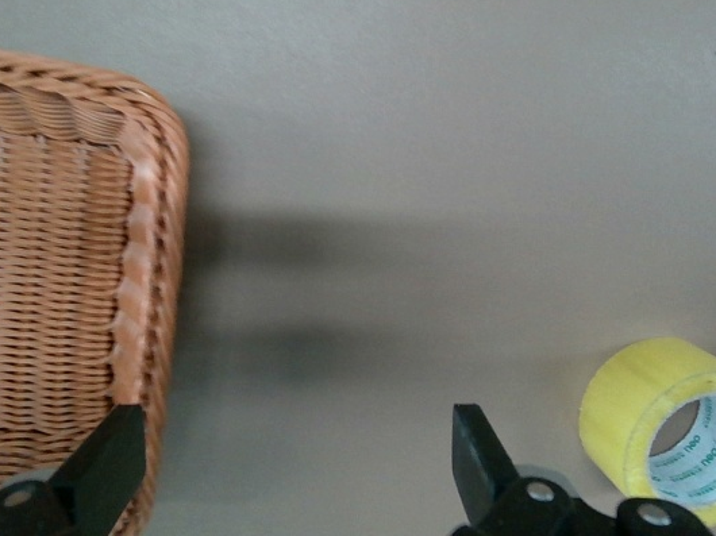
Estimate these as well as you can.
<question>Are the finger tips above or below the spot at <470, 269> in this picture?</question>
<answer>below</answer>
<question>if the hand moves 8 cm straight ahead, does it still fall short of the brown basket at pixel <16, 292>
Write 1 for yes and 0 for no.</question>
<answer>1</answer>
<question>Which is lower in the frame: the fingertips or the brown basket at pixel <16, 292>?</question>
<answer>the fingertips</answer>
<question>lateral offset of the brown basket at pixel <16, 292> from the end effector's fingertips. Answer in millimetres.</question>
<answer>166 to the left</answer>
